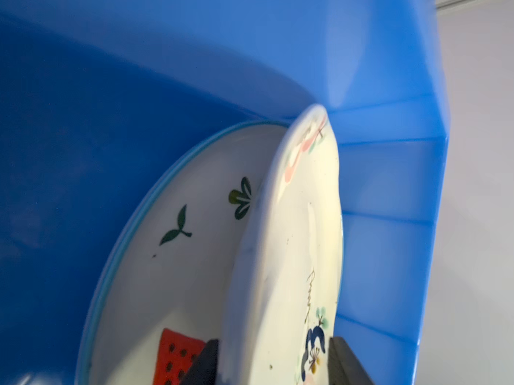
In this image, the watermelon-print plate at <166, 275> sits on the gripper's left.
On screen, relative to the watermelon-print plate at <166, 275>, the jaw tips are lower.
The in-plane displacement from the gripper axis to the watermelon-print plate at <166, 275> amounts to 4.2 cm left and 2.1 cm up.
